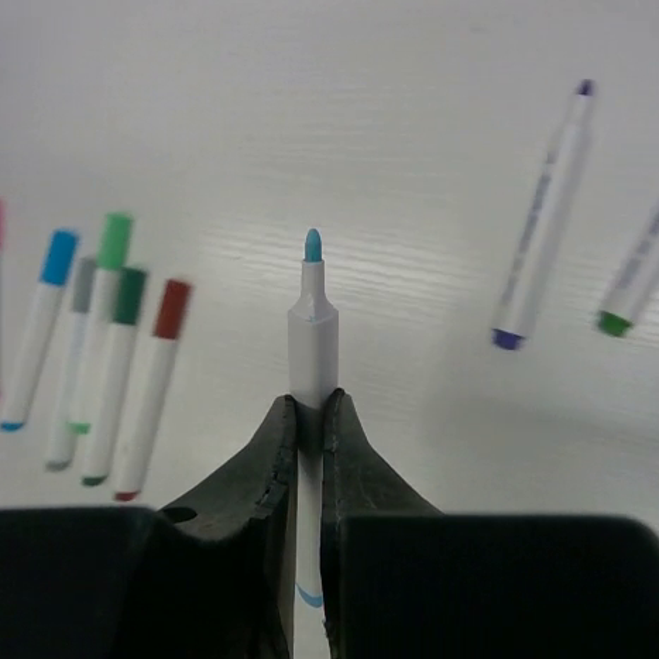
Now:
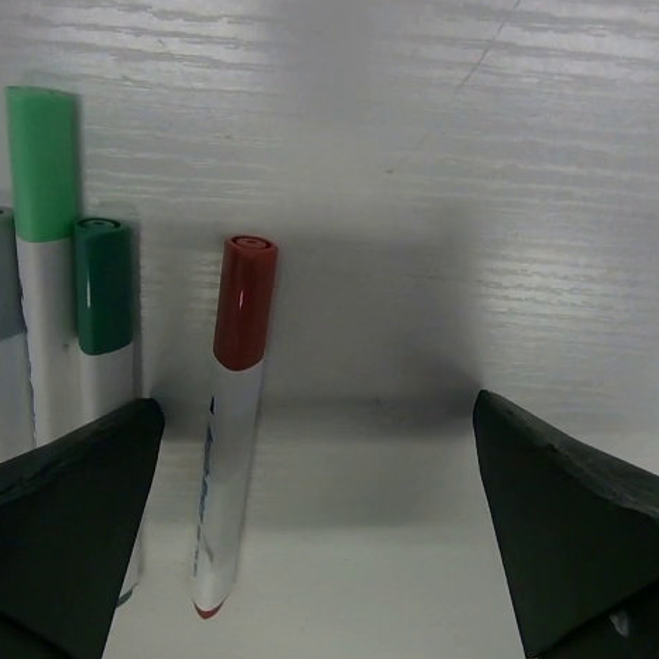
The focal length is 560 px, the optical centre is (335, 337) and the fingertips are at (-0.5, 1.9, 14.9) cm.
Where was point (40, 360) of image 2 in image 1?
[92, 323]
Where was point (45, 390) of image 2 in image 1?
[91, 338]
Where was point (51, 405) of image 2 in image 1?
[91, 347]
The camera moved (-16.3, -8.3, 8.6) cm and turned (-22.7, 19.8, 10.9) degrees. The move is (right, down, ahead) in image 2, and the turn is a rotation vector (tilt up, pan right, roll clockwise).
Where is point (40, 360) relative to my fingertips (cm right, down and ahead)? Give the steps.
In image 1: (92, 323)
Lens distortion: small
Corrected for the turn = (92, 323) rotated by (22.7, -19.8, -10.9) degrees = (-255, 138)
Shift in x = -255 - 40 = -295 px
Pixels from centre = -255 - 335 = -590 px
Depth = (focal length · move right - pixels from centre · move ahead) / shift = (560 · (-16.3) - (-590) · 8.6) / (-295) = (-9128 - (-5074)) / (-295) = -4054 / (-295) = 13.7 cm
Right of the camera = (x - centre x) · depth / focal length = (40 - 335) · 13.7 / 560 = -7.2 cm
Down from the camera = (y - centre y) · depth / focal length = (360 - 337) · 13.7 / 560 = 0.6 cm
Offset = (right, down, depth) - fingertips = (-7.2, 0.6, 13.7) - (-0.5, 1.9, 14.9) = (-6.7, -1.3, -1.2) cm
Would closing now pinch that exact spot? no
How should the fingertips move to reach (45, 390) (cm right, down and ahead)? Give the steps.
In image 1: (91, 338)
Lens distortion: small
Corrected for the turn = (91, 338) rotated by (22.7, -19.8, -10.9) degrees = (-246, 159)
Shift in x = -246 - 45 = -291 px
Pixels from centre = -246 - 335 = -581 px
Depth = (focal length · move right - pixels from centre · move ahead) / shift = (560 · (-16.3) - (-581) · 8.6) / (-291) = (-9128 - (-4996.6)) / (-291) = -4131.4 / (-291) = 14.2 cm
Right of the camera = (x - centre x) · depth / focal length = (45 - 335) · 14.2 / 560 = -7.4 cm
Down from the camera = (y - centre y) · depth / focal length = (390 - 337) · 14.2 / 560 = 1.3 cm
Offset = (right, down, depth) - fingertips = (-7.4, 1.3, 14.2) - (-0.5, 1.9, 14.9) = (-6.9, -0.6, -0.7) cm
Would closing now pinch that exact spot? no
